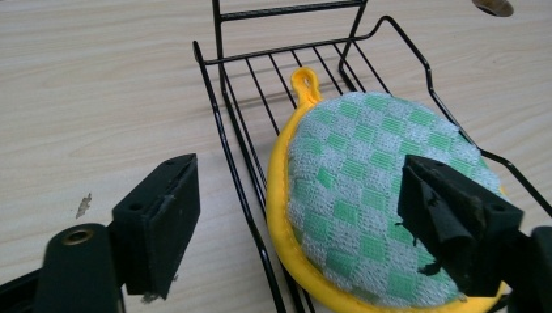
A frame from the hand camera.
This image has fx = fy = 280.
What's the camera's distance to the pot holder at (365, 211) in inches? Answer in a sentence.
Seen from the camera, the pot holder at (365, 211) lies at a depth of 4.7 inches.

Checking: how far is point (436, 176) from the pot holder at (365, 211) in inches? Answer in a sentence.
The distance separating point (436, 176) and the pot holder at (365, 211) is roughly 1.7 inches.

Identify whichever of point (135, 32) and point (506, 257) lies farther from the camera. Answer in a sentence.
Of point (135, 32) and point (506, 257), the more distant from the viewpoint is point (135, 32).

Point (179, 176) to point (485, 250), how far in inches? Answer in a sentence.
Point (485, 250) lies at a distance from point (179, 176) of about 3.1 inches.

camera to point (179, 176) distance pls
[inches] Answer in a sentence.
The scene depth at point (179, 176) is 3.2 inches.

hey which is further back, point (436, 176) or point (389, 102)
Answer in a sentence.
When point (436, 176) and point (389, 102) are compared by camera distance, the farther is point (389, 102).

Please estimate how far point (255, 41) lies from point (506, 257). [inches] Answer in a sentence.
The segment joining point (255, 41) and point (506, 257) has a length of 9.7 inches.

